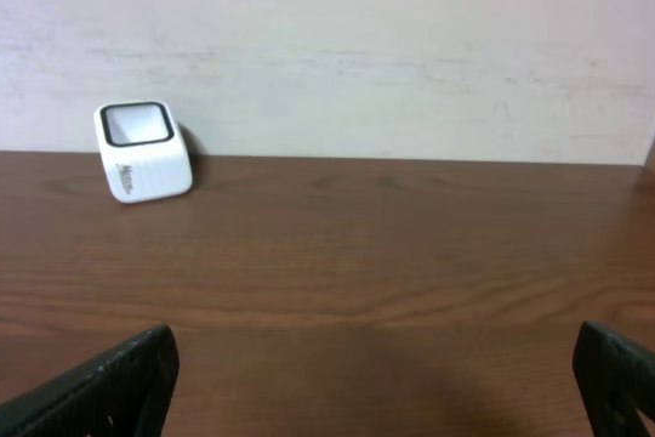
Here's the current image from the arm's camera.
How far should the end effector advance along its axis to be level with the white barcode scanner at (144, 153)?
35.9 cm.
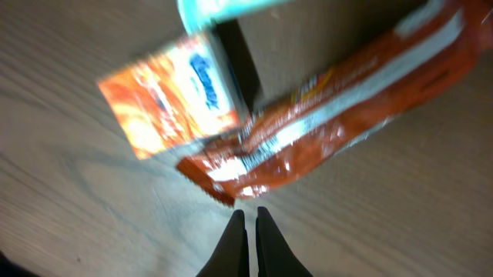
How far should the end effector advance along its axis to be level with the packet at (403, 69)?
6.2 cm.
